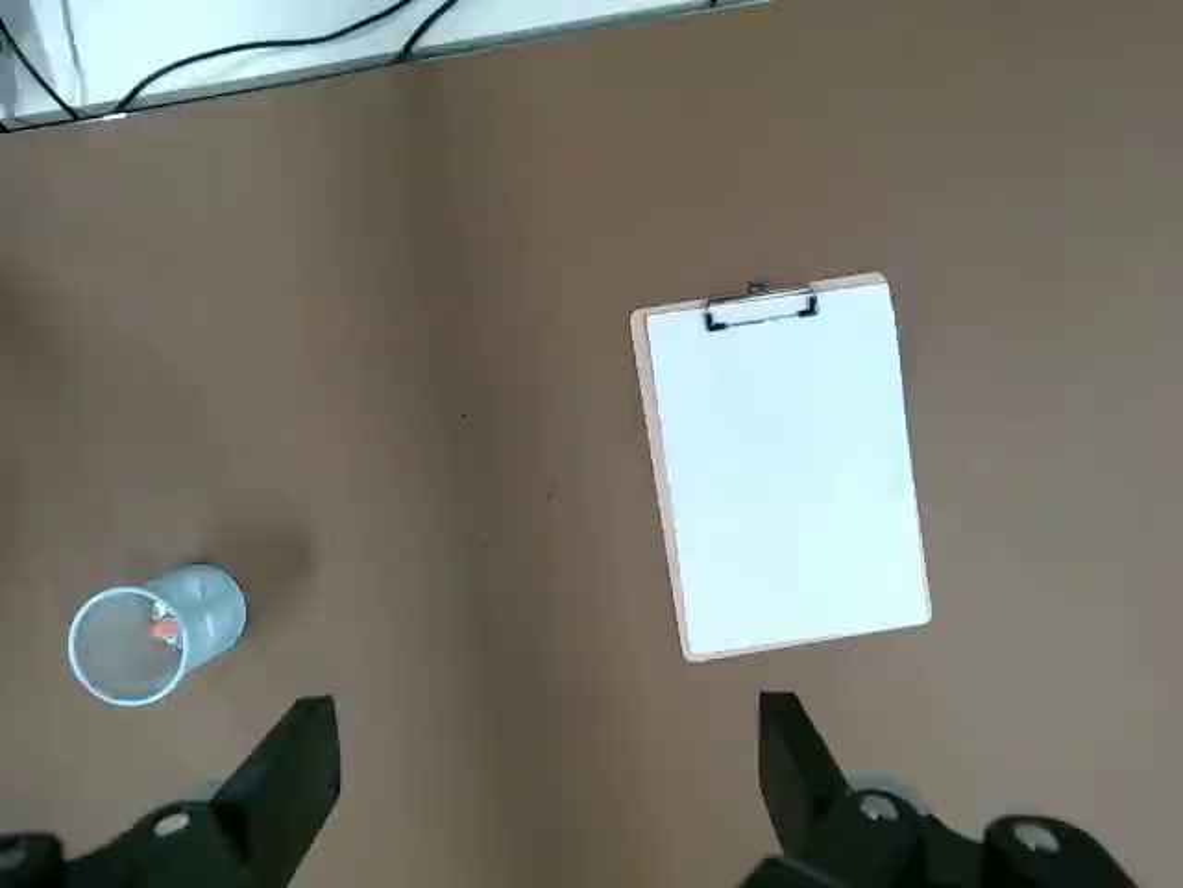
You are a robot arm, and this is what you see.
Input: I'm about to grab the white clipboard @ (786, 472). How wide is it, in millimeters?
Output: roughly 226 millimeters
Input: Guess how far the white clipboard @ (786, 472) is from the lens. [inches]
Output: roughly 24.5 inches
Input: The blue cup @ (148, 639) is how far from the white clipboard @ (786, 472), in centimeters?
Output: roughly 54.9 centimeters
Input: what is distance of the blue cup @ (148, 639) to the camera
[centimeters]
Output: roughly 58.0 centimeters
